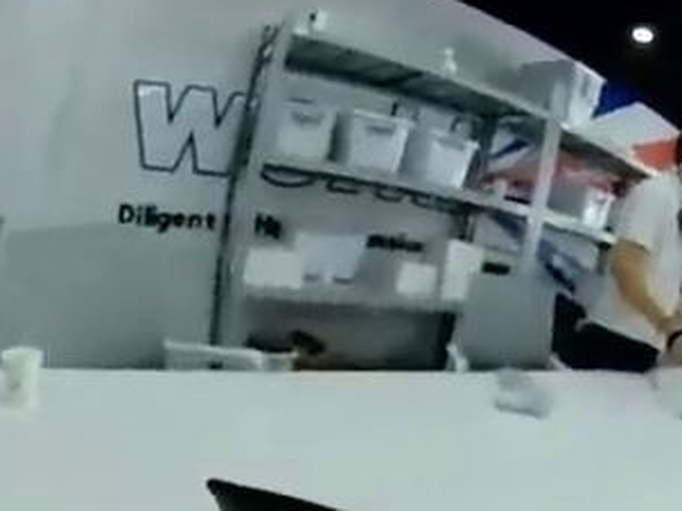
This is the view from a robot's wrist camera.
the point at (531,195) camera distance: 2.42 metres
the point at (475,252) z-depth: 2.43 metres
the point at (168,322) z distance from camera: 2.41 metres
